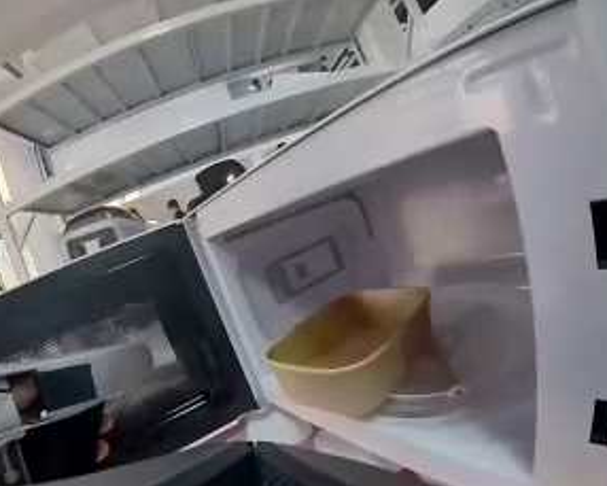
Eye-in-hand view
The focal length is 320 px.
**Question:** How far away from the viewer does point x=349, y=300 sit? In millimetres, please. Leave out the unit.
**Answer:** 367

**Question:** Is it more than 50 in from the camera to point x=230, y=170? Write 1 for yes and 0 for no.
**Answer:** 1

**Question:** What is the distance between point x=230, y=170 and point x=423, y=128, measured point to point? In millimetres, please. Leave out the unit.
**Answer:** 1740

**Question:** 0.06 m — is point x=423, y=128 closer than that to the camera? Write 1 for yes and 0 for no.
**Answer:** 0

